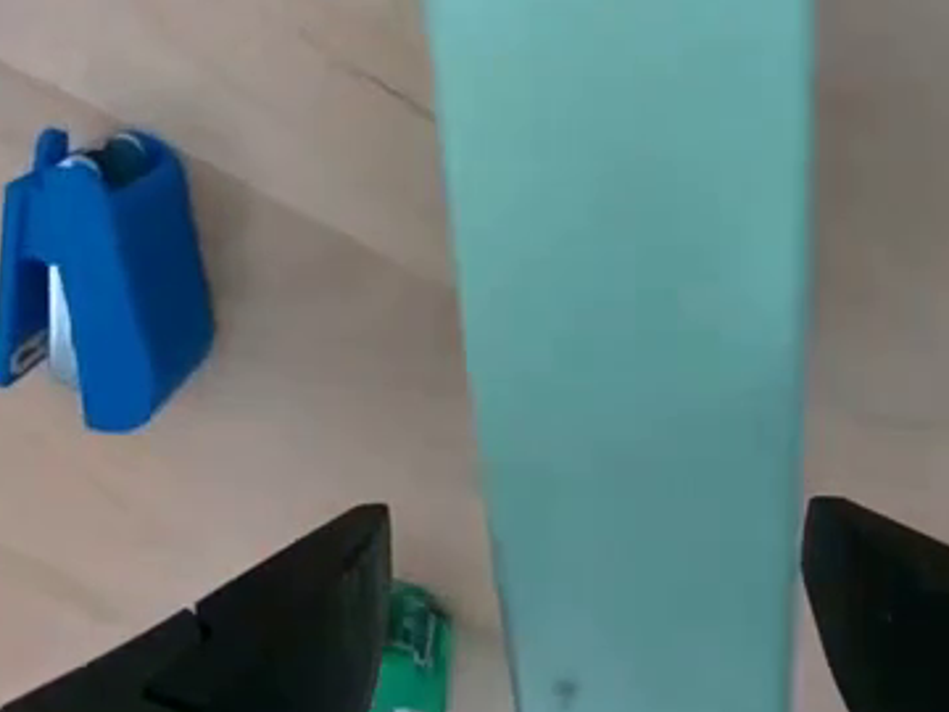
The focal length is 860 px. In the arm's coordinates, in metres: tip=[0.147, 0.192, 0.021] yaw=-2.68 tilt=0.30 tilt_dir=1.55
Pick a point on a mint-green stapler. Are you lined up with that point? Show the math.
Mint-green stapler: pixel (620, 333)
Going straight down, the gripper lands at: (595, 531)
Offset right in the picture ≈ 0.001 m
Offset up in the picture ≈ 0.044 m
Picture right, in the arm's axes = (cos(yaw), sin(yaw)) = (cos(-2.68), sin(-2.68)) = (-0.895, -0.445)
Picture up, in the arm's axes = (-sin(yaw), cos(yaw)) = (0.445, -0.895)
Move = offset right × picture right + offset up × picture up = 0.001 × (-0.895, -0.445) + 0.044 × (0.445, -0.895) = (0.019, -0.040) m
Goal = tip + move = (0.147, 0.192) + (0.019, -0.040) = (0.166, 0.152) m
Length of the move = √(0.019² + (-0.040)²) = 0.044 m
Lined up (within 0.02 m)? 0.044 ≥ 0.02, so no
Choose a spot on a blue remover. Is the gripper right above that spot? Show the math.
Blue remover: pixel (101, 304)
Going straight down, the gripper lands at: (595, 531)
Offset right in the picture ≈ -0.064 m
Offset up in the picture ≈ 0.025 m
Picture right, in the arm's axes = (cos(yaw), sin(yaw)) = (cos(-2.68), sin(-2.68)) = (-0.895, -0.445)
Picture up, in the arm's axes = (-sin(yaw), cos(yaw)) = (0.445, -0.895)
Move = offset right × picture right + offset up × picture up = -0.064 × (-0.895, -0.445) + 0.025 × (0.445, -0.895) = (0.068, 0.006) m
Goal = tip + move = (0.147, 0.192) + (0.068, 0.006) = (0.215, 0.198) m
Length of the move = √(0.068² + 0.006²) = 0.068 m
Lined up (within 0.02 m)? 0.068 ≥ 0.02, so no
